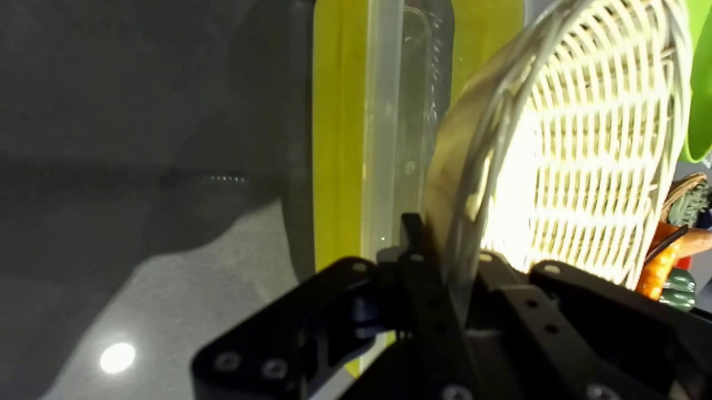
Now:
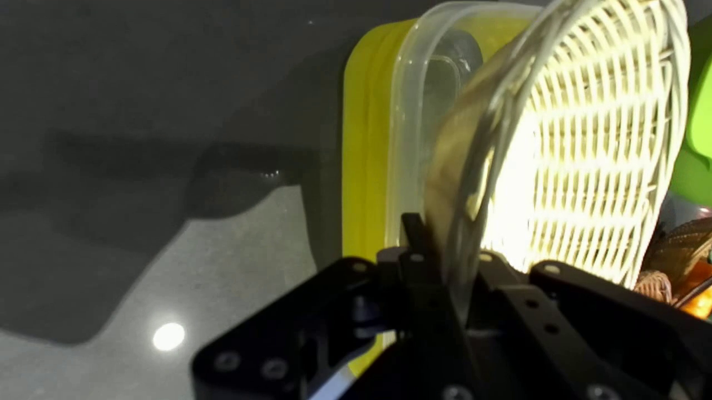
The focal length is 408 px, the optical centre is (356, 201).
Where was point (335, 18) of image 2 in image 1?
out of view
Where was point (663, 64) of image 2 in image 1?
moved
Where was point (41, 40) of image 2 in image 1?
out of view
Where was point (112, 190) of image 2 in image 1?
[84, 49]
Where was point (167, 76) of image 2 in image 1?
out of view
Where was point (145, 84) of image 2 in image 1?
out of view
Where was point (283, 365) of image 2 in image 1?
on the gripper
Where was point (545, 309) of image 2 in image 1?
on the gripper
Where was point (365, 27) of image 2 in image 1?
out of view
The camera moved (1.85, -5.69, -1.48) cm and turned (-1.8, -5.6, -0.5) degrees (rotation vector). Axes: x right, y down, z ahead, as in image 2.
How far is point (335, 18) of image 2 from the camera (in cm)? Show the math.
Same point in image 1: out of view, so can't triangulate
Depth ≈ 20.3 cm
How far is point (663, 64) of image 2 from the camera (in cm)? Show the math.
Same point in image 1: it moved, so can't triangulate
Depth ≈ 16.9 cm
